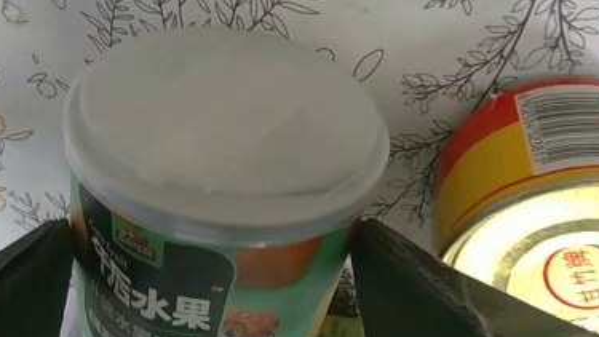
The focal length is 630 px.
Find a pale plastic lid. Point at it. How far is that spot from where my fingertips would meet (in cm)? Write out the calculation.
Where the fingertips would meet: at (213, 237), depth ≈ 14.9 cm
Pale plastic lid: at (219, 136), depth ≈ 12.2 cm
Ahead = object depth − fingertip depth = 12.2 − 14.9 = -2.7 cm
Right of the fingertips ≈ 0.1 cm
Down from the fingertips ≈ -2.3 cm
Distance = √(ahead² + right² + down²) = √((-2.7)² + 0.1² + (-2.3)²) = 3.5 cm
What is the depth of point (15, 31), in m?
0.178
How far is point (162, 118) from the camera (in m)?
0.124
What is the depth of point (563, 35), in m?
0.140
